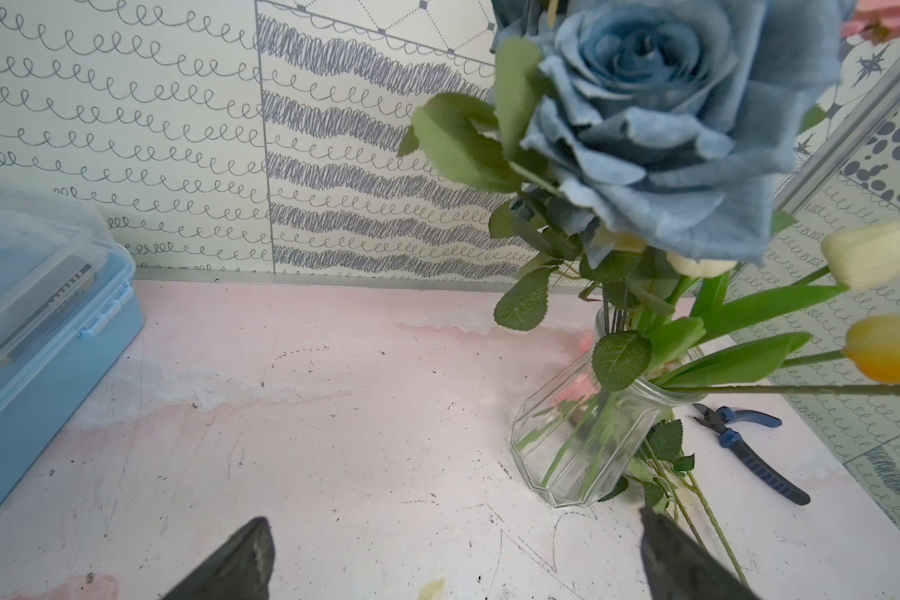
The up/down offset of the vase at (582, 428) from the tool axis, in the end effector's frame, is 13 cm down.
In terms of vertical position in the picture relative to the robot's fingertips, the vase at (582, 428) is further up.
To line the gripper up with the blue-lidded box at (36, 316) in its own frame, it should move 30 cm left and 3 cm down.
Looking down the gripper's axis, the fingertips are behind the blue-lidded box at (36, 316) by 18 cm.
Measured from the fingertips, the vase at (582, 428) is 25 cm away.
